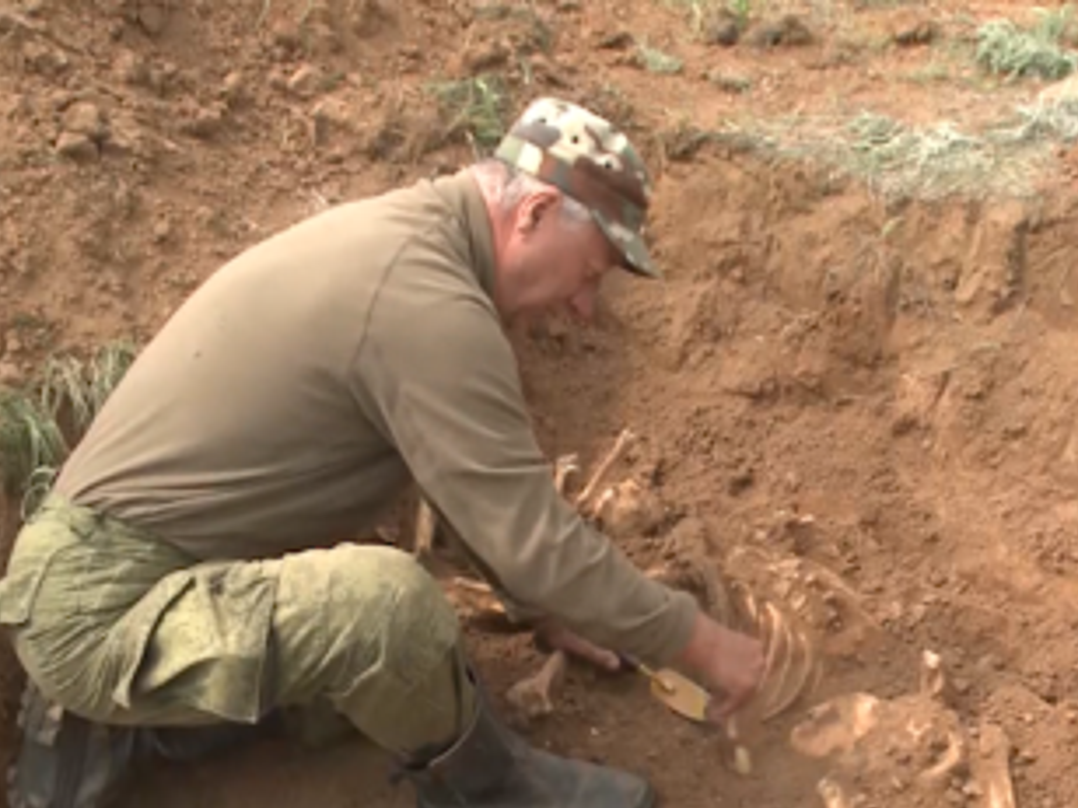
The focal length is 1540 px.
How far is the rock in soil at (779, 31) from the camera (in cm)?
569.5
